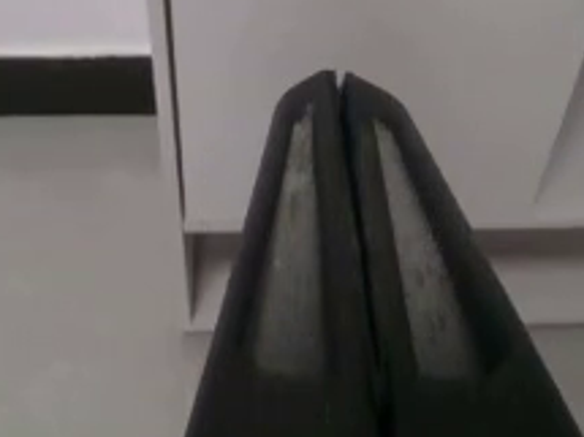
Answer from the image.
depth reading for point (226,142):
47.3 cm
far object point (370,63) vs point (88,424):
point (88,424)
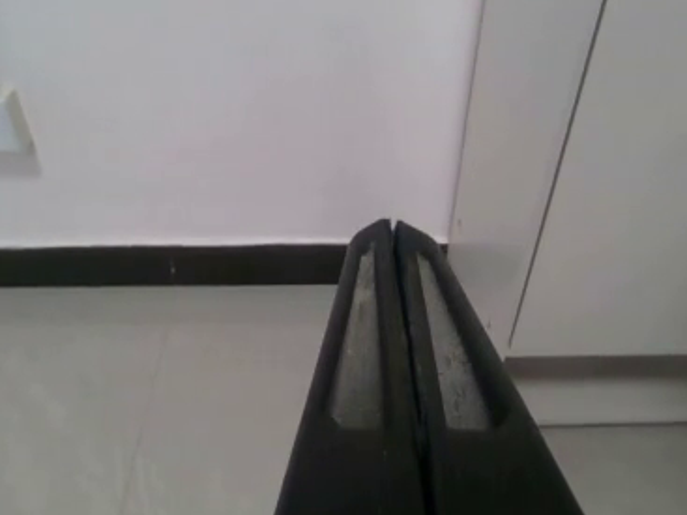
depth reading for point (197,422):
62.3 cm
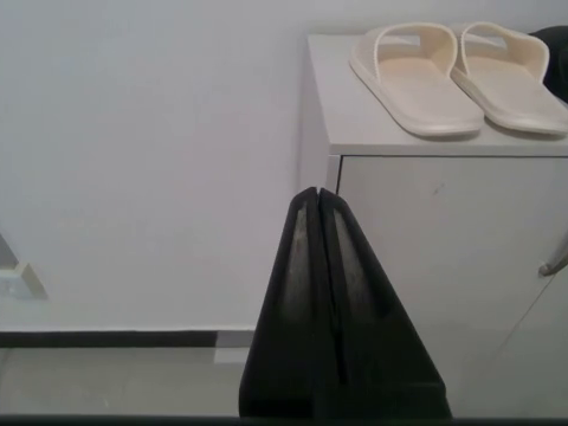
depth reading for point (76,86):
46.9 cm
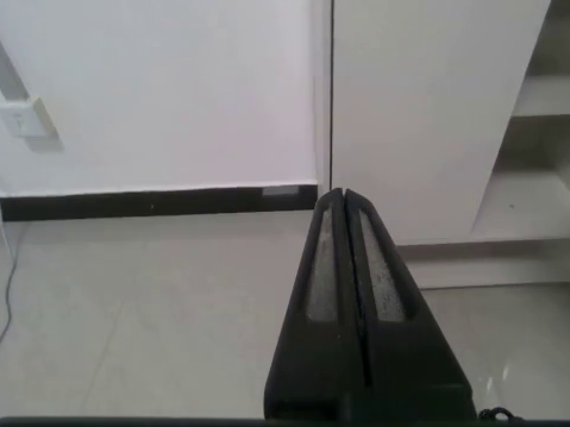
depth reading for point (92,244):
76.2 cm
